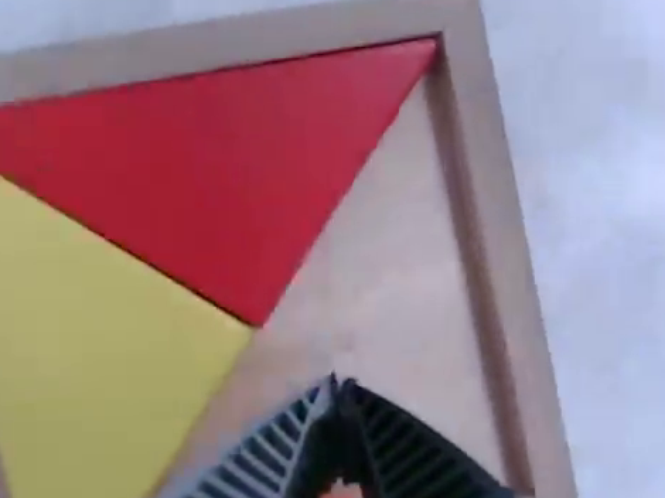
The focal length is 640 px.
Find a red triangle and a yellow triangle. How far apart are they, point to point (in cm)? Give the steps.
Red triangle: pixel (208, 173), depth ≈ 11.9 cm
Yellow triangle: pixel (81, 371), depth ≈ 11.4 cm
Offset across the image ≈ 4.2 cm
Depth offset = 11.9 - 11.4 = 0.5 cm
Total distance = √(offset across the image² + depth offset²) = √(4.2² + 0.5²) = 4.2 cm
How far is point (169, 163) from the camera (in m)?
0.12
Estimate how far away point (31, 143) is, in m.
0.11
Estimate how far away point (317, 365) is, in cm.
13.0
